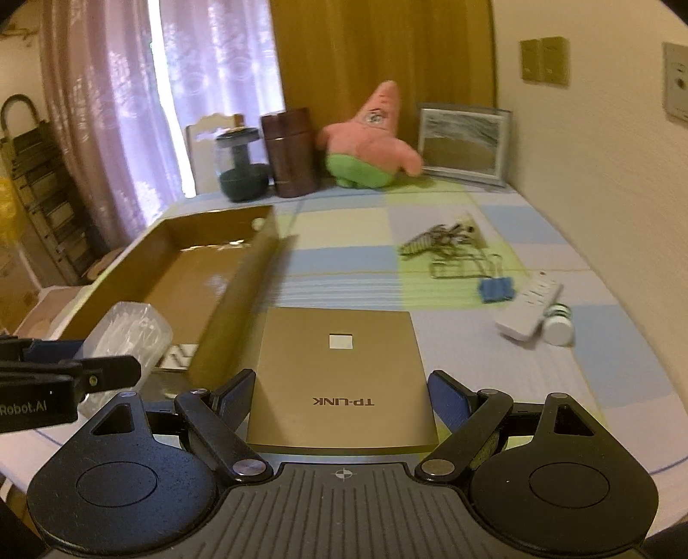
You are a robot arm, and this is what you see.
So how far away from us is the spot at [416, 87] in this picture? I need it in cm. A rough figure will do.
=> 60 cm
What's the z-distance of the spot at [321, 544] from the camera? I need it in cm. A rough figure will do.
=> 4 cm
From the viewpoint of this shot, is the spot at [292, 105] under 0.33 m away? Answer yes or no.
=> no
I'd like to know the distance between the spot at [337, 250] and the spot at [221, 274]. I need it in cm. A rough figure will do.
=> 17 cm
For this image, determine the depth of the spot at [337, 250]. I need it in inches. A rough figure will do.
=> 18 in
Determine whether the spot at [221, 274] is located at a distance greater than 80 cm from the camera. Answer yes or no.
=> no
